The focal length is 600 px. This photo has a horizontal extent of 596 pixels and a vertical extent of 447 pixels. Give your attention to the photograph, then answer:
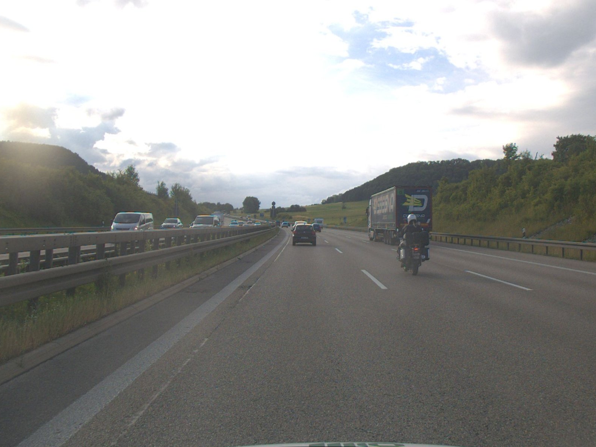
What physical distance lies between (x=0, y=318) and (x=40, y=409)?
3305mm

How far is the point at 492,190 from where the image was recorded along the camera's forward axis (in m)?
78.8

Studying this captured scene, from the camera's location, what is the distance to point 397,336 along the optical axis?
8.25 meters

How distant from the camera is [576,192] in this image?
160 feet

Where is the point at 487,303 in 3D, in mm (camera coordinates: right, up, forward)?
(3713, -1484, 11642)

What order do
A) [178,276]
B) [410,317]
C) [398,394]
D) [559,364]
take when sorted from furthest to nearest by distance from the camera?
[178,276]
[410,317]
[559,364]
[398,394]

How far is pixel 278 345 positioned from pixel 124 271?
14.9 ft

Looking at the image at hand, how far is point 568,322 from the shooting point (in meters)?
9.30

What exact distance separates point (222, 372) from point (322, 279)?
10.4 m

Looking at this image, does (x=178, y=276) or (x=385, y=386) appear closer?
(x=385, y=386)

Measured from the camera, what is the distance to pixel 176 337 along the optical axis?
8.17 m

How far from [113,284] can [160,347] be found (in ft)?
15.8

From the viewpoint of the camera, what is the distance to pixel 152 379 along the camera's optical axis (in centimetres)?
601

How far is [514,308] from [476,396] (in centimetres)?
594

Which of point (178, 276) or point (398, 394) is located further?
point (178, 276)

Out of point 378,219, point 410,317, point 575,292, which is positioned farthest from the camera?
point 378,219

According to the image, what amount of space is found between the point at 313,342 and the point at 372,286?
7.18m

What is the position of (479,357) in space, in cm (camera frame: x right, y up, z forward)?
(209, -148, 687)

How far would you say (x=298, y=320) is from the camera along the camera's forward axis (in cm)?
963

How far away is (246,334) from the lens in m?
8.39

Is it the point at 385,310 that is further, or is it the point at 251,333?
the point at 385,310

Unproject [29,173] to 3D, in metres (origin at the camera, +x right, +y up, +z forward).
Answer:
(-26.58, 4.77, 60.98)

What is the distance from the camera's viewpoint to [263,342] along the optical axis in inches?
310
